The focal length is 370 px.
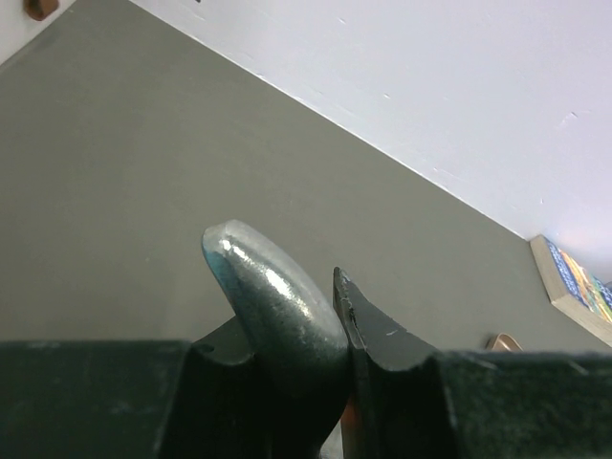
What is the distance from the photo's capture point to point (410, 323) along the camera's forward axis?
0.333 meters

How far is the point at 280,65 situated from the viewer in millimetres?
413

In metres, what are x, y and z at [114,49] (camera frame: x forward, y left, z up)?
(0.312, 0.166, 0.153)

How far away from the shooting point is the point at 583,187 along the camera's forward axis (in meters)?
0.539

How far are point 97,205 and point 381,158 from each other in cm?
34.9

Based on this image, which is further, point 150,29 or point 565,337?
point 565,337

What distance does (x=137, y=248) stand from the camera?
0.740ft

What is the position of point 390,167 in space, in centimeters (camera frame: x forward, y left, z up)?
(48.5, -10.3, 8.1)

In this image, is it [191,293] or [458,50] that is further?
[458,50]

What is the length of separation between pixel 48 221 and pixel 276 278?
0.644 ft

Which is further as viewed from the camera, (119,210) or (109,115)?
(109,115)

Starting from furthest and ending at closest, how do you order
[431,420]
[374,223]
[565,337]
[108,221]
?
[565,337] → [374,223] → [108,221] → [431,420]

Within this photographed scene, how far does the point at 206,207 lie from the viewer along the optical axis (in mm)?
274

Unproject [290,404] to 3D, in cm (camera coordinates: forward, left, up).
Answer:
(7.1, 0.4, -3.3)

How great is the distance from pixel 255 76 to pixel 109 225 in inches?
10.45

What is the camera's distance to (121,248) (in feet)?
0.722

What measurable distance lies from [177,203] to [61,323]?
107 millimetres

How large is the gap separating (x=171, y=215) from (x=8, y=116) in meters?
0.112

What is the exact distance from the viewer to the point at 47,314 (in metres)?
0.180

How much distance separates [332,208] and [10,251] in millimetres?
248

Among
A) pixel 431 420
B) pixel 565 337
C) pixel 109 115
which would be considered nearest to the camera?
pixel 431 420

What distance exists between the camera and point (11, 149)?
0.706ft

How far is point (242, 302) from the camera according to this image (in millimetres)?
65
